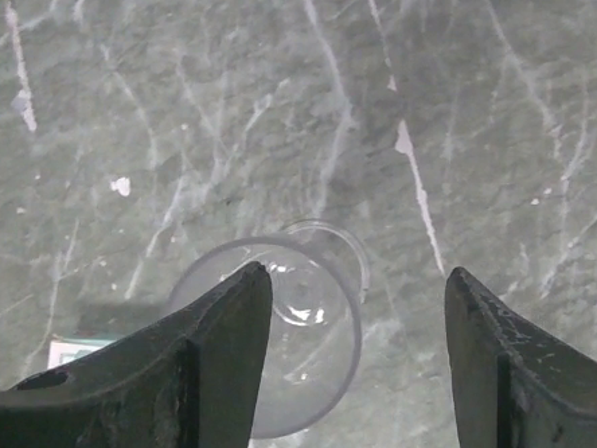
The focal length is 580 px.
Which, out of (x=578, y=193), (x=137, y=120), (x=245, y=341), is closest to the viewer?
(x=245, y=341)

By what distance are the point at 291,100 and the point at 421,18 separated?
99mm

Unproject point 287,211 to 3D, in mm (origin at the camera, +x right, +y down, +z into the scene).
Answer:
(-6, -8, 369)

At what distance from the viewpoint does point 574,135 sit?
1.149 feet

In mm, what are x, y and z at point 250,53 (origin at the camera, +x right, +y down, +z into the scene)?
(-29, -108, 373)

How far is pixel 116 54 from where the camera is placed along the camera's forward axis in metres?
0.38

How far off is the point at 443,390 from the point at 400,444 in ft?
0.14

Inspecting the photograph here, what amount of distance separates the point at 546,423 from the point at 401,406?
31.6 centimetres

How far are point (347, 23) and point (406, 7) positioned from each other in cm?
4.0

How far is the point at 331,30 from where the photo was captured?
0.37 metres

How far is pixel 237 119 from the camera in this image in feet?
1.22

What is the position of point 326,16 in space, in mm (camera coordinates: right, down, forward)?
(18, -132, 368)

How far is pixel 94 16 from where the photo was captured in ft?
1.26

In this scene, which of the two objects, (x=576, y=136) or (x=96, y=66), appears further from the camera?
(x=96, y=66)

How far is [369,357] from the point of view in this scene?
36.2cm

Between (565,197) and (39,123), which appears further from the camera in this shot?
(39,123)

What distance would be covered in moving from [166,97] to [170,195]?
6.2cm

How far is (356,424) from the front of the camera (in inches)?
14.28

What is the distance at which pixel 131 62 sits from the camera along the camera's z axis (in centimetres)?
38.0

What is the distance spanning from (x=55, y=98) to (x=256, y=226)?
149 millimetres

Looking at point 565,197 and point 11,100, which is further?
point 11,100

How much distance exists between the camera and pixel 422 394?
14.11 inches

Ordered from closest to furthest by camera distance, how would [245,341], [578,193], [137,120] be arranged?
[245,341], [578,193], [137,120]
